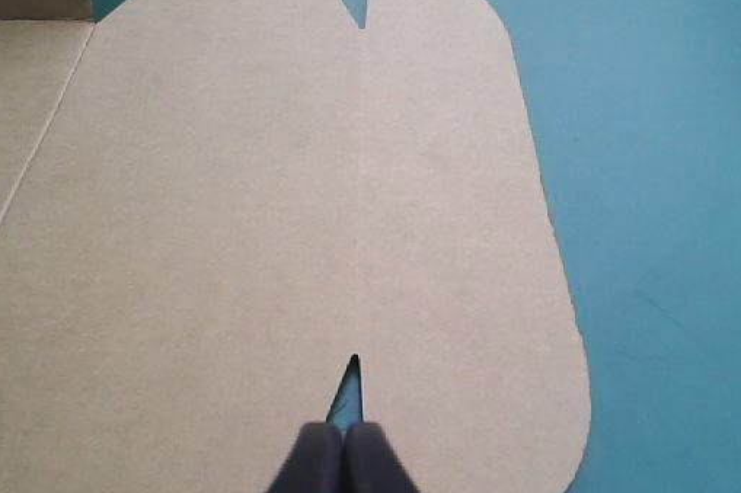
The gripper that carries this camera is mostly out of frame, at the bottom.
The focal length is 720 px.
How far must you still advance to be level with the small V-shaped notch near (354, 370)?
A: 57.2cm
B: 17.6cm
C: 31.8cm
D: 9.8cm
B
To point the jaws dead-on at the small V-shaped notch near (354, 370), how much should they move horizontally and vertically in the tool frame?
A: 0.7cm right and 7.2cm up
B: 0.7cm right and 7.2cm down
B
